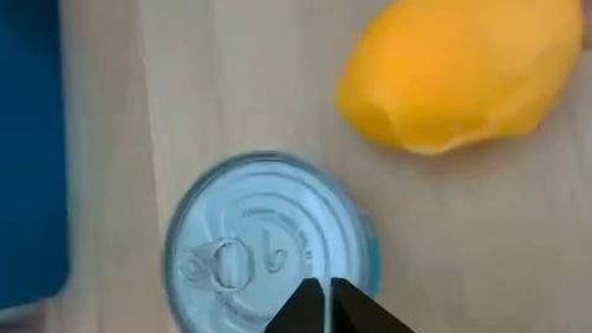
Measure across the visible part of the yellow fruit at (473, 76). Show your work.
Real size ≈ 6.9 cm
Edge pixels: (343, 76), (568, 76)
Size in the image = 568 − 343 = 225 px
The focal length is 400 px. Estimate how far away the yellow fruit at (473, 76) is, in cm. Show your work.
Depth = focal length × real size / size in the image = 400 × 6.9 / 225 = 12.3 cm
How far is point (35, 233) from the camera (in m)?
0.22
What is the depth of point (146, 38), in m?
0.23
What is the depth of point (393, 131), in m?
0.14
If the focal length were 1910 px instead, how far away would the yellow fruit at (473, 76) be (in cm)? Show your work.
Depth = focal length × real size / size in the image = 1910 × 6.9 / 225 = 58.6 cm
